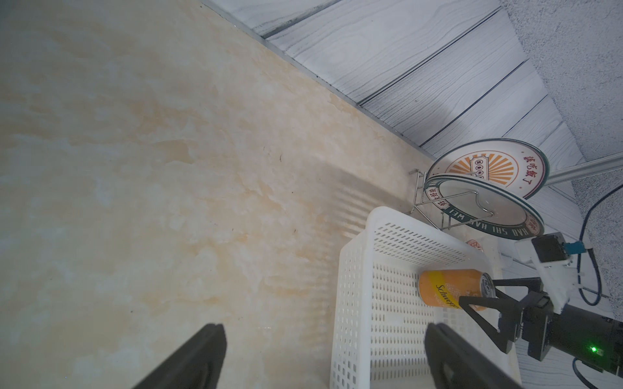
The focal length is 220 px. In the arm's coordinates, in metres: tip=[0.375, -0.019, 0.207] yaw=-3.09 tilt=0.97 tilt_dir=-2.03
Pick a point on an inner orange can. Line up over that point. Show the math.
Inner orange can: pixel (448, 286)
Where the gripper would land: (220, 301)
Error right in the picture ≈ 0.358 m
Error up in the picture ≈ 0.014 m
Picture right, in the arm's axes = (cos(yaw), sin(yaw)) = (cos(-3.09), sin(-3.09)) = (-0.999, -0.052)
Picture up, in the arm's axes = (-sin(yaw), cos(yaw)) = (0.052, -0.999)
Move = error right × picture right + error up × picture up = 0.358 × (-0.999, -0.052) + 0.014 × (0.052, -0.999) = (-0.357, -0.033) m
Target = tip + move = (0.375, -0.019) + (-0.357, -0.033) = (0.018, -0.052) m
Length of the move = √((-0.357)² + (-0.033)²) = 0.359 m
Lined up already (within 0.02 m)? 0.359 ≥ 0.02, so no
